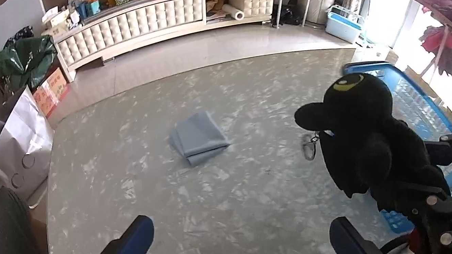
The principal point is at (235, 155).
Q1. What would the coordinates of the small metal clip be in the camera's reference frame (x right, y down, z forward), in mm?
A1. (113, -13, 323)

